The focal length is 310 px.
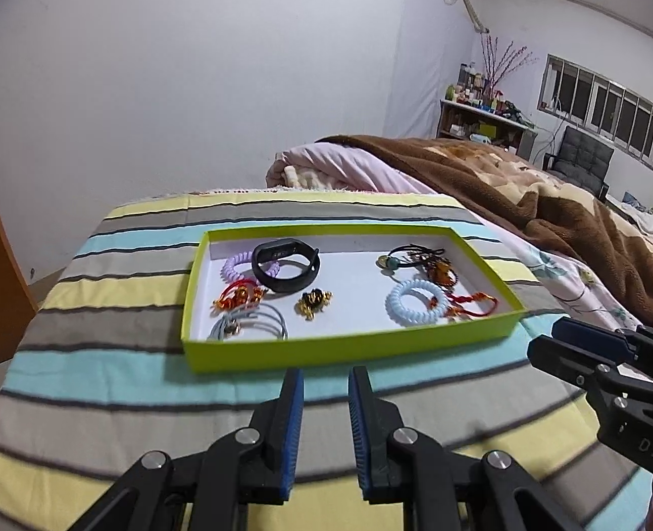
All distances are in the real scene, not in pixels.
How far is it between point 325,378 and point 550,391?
0.197 m

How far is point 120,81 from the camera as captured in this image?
804mm

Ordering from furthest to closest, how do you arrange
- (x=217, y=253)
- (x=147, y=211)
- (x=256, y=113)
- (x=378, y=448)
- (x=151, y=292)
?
(x=256, y=113), (x=147, y=211), (x=217, y=253), (x=151, y=292), (x=378, y=448)

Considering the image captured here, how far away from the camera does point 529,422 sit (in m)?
0.177

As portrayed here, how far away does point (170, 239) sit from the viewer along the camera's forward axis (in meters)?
0.336

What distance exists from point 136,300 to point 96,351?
67 mm

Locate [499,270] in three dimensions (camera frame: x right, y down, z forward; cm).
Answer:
(20.9, 0.2, 33.5)

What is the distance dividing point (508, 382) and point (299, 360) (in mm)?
171

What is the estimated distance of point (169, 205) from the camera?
0.414 metres

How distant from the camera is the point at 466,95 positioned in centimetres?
207.0

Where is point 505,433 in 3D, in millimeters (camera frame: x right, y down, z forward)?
(130, 116, 171)

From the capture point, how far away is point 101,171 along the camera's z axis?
3.055 ft

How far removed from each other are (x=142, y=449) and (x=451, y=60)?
274.1 centimetres

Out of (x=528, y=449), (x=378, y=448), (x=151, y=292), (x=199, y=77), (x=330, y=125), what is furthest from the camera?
(x=330, y=125)

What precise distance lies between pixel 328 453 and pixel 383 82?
1.956 meters

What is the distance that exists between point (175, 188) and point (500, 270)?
1.253 m

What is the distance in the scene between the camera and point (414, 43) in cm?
161.8

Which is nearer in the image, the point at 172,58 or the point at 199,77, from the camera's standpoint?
the point at 172,58

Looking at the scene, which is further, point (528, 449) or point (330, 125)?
point (330, 125)

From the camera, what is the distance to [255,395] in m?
0.186

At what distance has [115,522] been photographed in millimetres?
35

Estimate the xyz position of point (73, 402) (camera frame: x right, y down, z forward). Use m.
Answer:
(-0.182, 0.092, 0.150)
